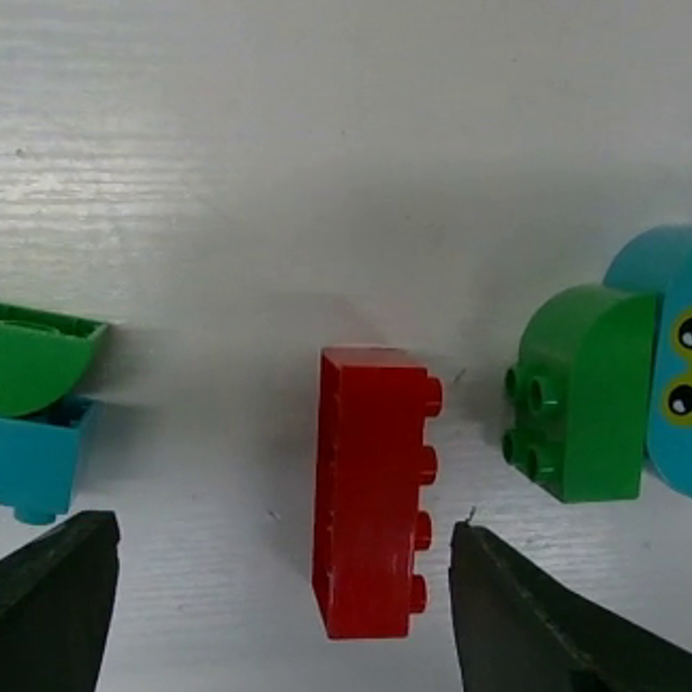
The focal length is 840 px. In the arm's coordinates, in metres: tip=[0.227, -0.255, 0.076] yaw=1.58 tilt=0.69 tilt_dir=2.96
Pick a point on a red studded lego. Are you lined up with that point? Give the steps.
Red studded lego: at (376, 460)
Where the gripper would land if lowered vertically: (250, 457)
Gap right in the picture: about 0.025 m
Gap up in the picture: about 0.006 m
Picture right, in the arm's axes = (cos(yaw), sin(yaw)) = (cos(1.58), sin(1.58)) = (-0.009, 1.000)
Picture up, in the arm's axes = (-sin(yaw), cos(yaw)) = (-1.000, -0.009)
Move = gap right * picture right + gap up * picture up = 0.025 * (-0.009, 1.000) + 0.006 * (-1.000, -0.009) = (-0.006, 0.025) m
Goal = tip + move = (0.227, -0.255) + (-0.006, 0.025) = (0.221, -0.230) m
Length of the move = sqrt((-0.006)^2 + 0.025^2) = 0.026 m
Lined up (within 0.02 m)? 0.026 >= 0.02, so no
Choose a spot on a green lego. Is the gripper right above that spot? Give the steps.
Green lego: at (584, 364)
Where the gripper would land if lowered vertically: (250, 457)
Gap right in the picture: about 0.070 m
Gap up in the picture: about 0.026 m
Picture right, in the arm's axes = (cos(yaw), sin(yaw)) = (cos(1.58), sin(1.58)) = (-0.009, 1.000)
Picture up, in the arm's axes = (-sin(yaw), cos(yaw)) = (-1.000, -0.009)
Move = gap right * picture right + gap up * picture up = 0.070 * (-0.009, 1.000) + 0.026 * (-1.000, -0.009) = (-0.027, 0.070) m
Goal = tip + move = (0.227, -0.255) + (-0.027, 0.070) = (0.200, -0.185) m
Length of the move = sqrt((-0.027)^2 + 0.070^2) = 0.075 m
Lined up (within 0.02 m)? 0.075 >= 0.02, so no
